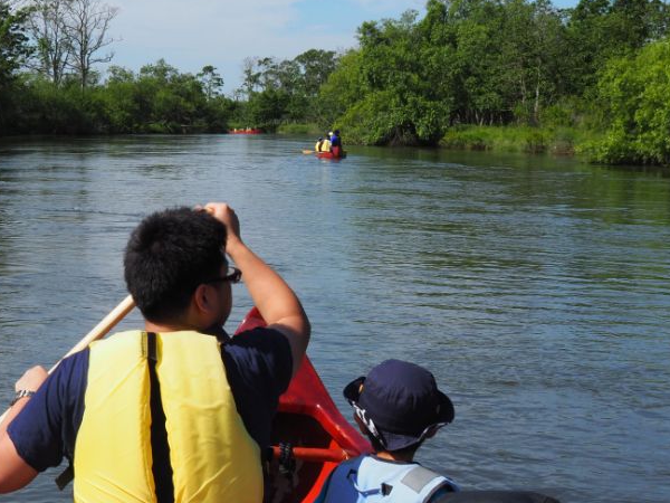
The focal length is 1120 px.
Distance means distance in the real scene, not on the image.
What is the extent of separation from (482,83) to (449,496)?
6133 centimetres

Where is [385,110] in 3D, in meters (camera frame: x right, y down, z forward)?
(2.67, -7.55, 60.44)

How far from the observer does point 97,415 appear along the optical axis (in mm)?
2334

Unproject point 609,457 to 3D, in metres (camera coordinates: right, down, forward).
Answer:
(1.52, 1.15, 6.52)

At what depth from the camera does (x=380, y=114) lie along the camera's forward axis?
60.6 meters

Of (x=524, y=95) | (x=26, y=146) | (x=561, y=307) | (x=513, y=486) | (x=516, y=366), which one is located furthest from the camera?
(x=524, y=95)

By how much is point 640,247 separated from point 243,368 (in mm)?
14228

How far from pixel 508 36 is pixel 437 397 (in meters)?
59.0

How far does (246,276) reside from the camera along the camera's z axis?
9.25ft

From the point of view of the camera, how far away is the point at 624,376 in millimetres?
8428

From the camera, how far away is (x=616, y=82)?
41.9m

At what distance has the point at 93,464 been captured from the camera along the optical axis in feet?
7.76

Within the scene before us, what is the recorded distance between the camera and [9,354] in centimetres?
837

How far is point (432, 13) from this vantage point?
71212mm

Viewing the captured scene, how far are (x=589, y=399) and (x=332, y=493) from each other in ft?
16.7

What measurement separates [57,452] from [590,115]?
47.5 m

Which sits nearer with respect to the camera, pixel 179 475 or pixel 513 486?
pixel 179 475

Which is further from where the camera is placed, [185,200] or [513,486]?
[185,200]

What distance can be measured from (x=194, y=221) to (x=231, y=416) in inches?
17.6

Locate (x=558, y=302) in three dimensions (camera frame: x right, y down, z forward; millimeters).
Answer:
(2202, 502, 11449)

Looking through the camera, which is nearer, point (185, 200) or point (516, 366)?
point (516, 366)

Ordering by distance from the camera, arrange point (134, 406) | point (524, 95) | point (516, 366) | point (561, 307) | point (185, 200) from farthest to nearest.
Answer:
point (524, 95)
point (185, 200)
point (561, 307)
point (516, 366)
point (134, 406)

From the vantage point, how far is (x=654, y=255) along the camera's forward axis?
49.6 feet
